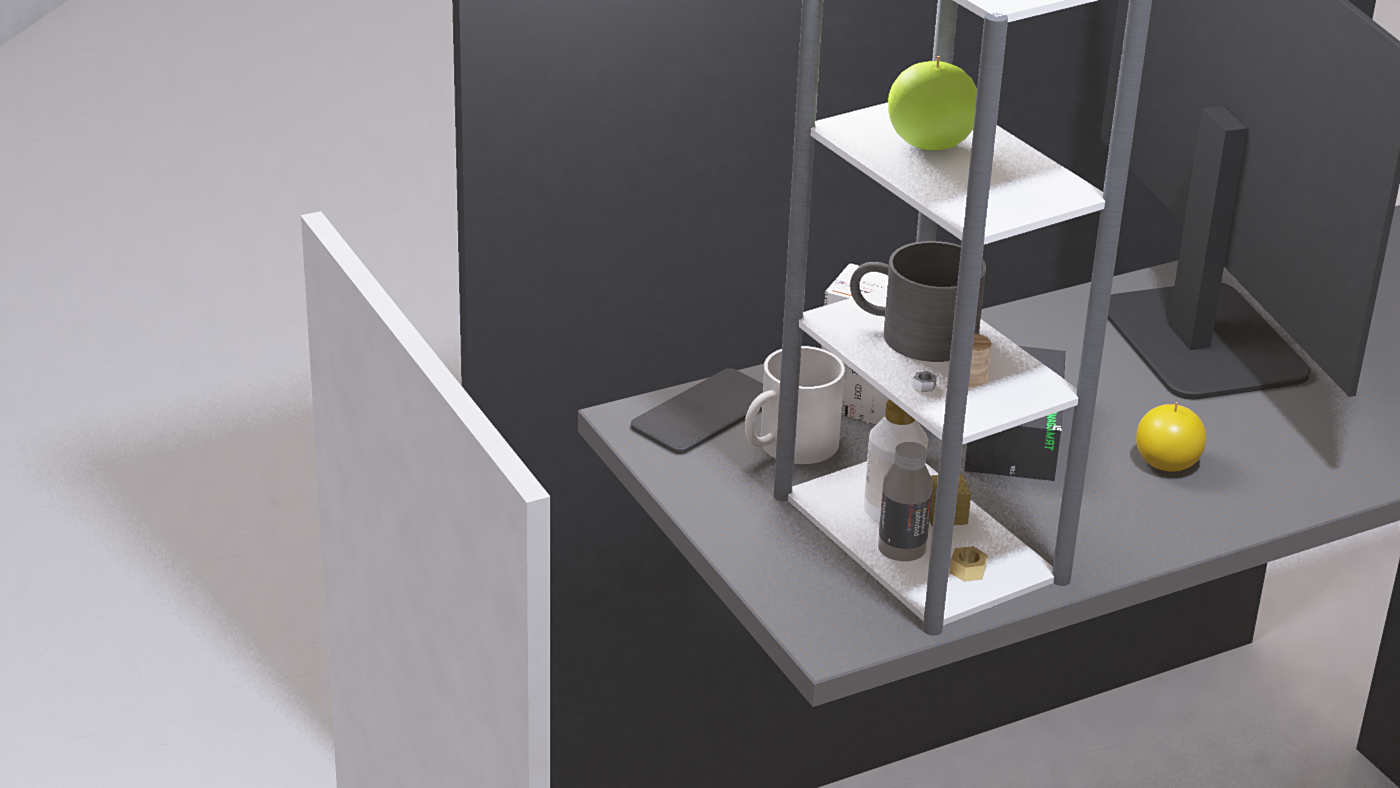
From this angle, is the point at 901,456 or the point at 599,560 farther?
the point at 599,560

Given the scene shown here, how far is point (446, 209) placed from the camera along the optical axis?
16.270ft

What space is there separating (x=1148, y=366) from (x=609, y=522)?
0.741 metres

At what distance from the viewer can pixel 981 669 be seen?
3.560 metres

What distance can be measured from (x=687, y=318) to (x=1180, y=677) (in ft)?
3.968

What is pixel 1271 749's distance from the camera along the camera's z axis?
3623 millimetres

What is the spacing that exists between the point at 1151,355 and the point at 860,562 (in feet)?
1.704

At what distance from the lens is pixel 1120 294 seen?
9.245 feet

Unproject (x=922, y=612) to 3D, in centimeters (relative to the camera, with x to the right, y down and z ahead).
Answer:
(20.9, 20.5, 230.3)

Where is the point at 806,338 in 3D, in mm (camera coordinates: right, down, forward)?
(134, -70, 3080)

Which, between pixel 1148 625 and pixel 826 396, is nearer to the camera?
pixel 826 396

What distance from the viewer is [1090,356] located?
221.9cm

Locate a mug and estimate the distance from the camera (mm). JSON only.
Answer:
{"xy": [918, 298], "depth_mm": 2262}

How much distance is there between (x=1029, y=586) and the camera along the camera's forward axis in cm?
234.3

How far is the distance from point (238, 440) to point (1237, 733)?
1.750 m

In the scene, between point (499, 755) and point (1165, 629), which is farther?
point (1165, 629)

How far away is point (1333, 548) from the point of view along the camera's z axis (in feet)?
13.320

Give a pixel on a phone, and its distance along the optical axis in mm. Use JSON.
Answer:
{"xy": [699, 411], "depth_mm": 2583}

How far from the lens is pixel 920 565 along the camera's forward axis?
236.5cm
